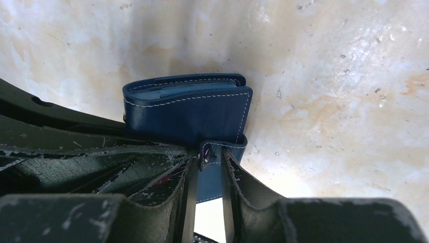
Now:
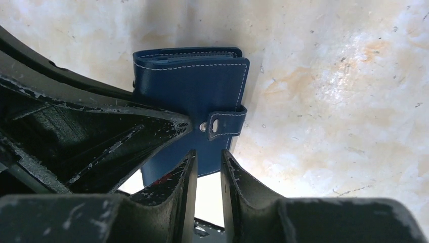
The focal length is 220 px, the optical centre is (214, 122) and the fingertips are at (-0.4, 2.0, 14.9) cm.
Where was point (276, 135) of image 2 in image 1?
[290, 164]
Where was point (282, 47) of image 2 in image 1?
[305, 71]
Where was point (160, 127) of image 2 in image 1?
[154, 161]
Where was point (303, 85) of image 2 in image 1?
[326, 114]
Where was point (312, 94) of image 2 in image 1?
[336, 126]
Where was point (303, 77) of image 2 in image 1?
[327, 106]
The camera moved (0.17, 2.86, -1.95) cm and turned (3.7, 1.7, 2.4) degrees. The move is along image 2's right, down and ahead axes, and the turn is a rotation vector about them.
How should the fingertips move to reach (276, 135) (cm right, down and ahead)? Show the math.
Match in image 1: (290, 164)
Lens distortion: small
Without the rotation = (290, 164) rotated by (-3.7, -1.7, -2.4) degrees = (286, 175)
Shift in y = 175 - 135 = 40 px
Pixels from centre = 175 - 122 = 53 px
Depth = (focal length · move down - pixels from centre · move ahead) / shift = (220 · 2.86 - 53 · (-1.95)) / 40 = (629.2 - (-103.35)) / 40 = 732.55 / 40 = 18.3 cm
Right of the camera = (x - centre x) · depth / focal length = (276 - 214) · 18.3 / 220 = 5.2 cm
Down from the camera = (y - centre y) · depth / focal length = (135 - 122) · 18.3 / 220 = 1.1 cm
From the fingertips = (right, down, depth) - fingertips = (5.2, 1.1, 18.3) - (-0.4, 2.0, 14.9) = (5.6, -0.9, 3.4) cm
Between the fingers? no
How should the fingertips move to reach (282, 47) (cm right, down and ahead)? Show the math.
Match in image 1: (305, 71)
Lens distortion: small
Without the rotation = (305, 71) rotated by (-3.7, -1.7, -2.4) degrees = (294, 83)
Shift in y = 83 - 47 = 36 px
Pixels from centre = 83 - 122 = -39 px
Depth = (focal length · move down - pixels from centre · move ahead) / shift = (220 · 2.86 - (-39) · (-1.95)) / 36 = (629.2 - 76.05) / 36 = 553.15 / 36 = 15.4 cm
Right of the camera = (x - centre x) · depth / focal length = (282 - 214) · 15.4 / 220 = 4.8 cm
Down from the camera = (y - centre y) · depth / focal length = (47 - 122) · 15.4 / 220 = -5.2 cm
From the fingertips = (right, down, depth) - fingertips = (4.8, -5.2, 15.4) - (-0.4, 2.0, 14.9) = (5.2, -7.2, 0.5) cm
Between the fingers? no
